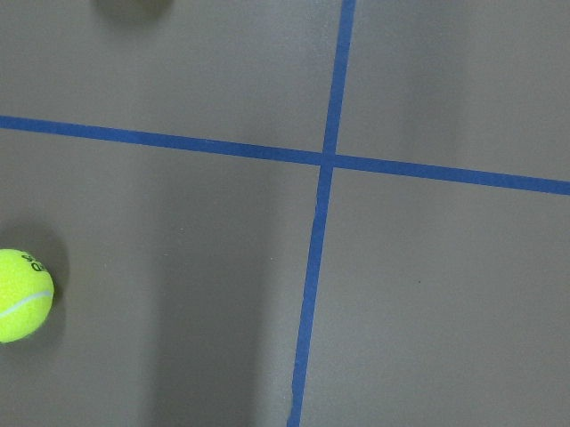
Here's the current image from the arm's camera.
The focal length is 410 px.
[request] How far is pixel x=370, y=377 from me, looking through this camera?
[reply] Close to 321 mm.
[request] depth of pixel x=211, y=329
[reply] About 328 mm.
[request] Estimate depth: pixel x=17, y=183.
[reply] Depth: 334 mm.
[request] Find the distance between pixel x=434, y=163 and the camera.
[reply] I'd estimate 312 mm.
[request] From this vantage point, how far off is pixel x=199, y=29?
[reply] Close to 320 mm.
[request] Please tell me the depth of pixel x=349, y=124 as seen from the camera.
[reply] I'd say 315 mm.
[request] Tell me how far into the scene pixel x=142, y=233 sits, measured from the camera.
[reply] Depth: 329 mm.
